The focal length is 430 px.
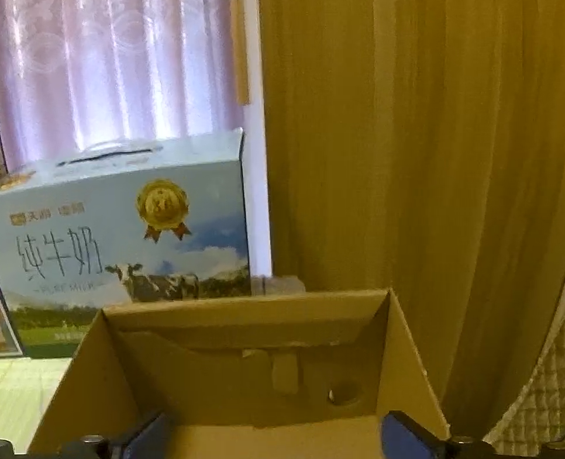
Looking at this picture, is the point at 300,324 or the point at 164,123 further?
the point at 164,123

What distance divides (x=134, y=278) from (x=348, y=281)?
295 millimetres

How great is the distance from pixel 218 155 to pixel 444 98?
0.969ft

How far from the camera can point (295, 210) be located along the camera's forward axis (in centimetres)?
53.3

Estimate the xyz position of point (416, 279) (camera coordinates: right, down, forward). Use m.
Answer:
(0.187, 0.066, 0.594)

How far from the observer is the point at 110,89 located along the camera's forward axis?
1192 millimetres

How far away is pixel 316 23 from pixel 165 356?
0.38 m

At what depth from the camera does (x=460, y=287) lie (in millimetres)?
610

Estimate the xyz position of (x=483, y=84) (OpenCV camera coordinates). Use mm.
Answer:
(249, -193, 493)

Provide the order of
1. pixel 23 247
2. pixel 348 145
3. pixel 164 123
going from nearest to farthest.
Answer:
pixel 23 247, pixel 348 145, pixel 164 123

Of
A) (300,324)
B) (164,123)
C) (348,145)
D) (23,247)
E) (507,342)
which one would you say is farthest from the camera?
(164,123)

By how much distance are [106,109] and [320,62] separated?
0.96 meters

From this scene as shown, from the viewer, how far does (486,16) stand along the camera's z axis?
45.8 cm

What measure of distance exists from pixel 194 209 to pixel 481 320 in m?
0.50

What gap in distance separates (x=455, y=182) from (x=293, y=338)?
356mm

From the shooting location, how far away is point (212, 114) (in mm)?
1239

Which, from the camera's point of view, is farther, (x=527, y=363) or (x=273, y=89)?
(x=527, y=363)

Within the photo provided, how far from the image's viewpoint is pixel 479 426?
758mm

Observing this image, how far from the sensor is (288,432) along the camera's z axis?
33.1 centimetres

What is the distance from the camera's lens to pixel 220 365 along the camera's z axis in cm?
30.8

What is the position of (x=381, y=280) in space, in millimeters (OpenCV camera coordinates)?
(135, 67, 587)

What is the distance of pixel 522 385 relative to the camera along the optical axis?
2.385 feet

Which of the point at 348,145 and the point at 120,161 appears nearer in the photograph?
the point at 120,161
